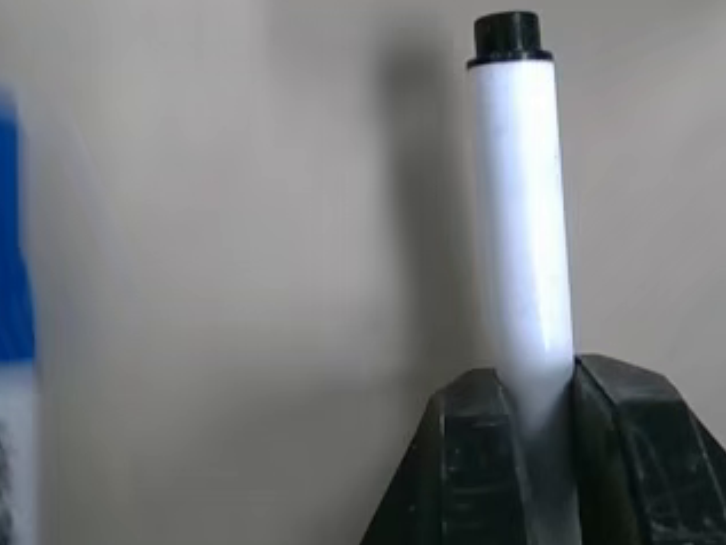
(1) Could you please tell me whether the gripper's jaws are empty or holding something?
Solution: The jaws are closed around an object, so they are not empty.
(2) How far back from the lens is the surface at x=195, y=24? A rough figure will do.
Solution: 11 centimeters.
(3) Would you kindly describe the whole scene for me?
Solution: A pair of black gripper jaws at the lower right holds a white cylindrical object, which looks like a marker, with a black tip at the top. At the left edge, a blurry blue and white object is partly in view. The background is a plain greyish-beige surface with soft shadows on it.
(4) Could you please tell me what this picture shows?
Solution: A dark gripper is holding a white, pen-like object with a black end above a plain greyish surface, with a blurry blue and white object at the left edge.
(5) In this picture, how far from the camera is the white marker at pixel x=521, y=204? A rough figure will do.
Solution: 9 centimeters.
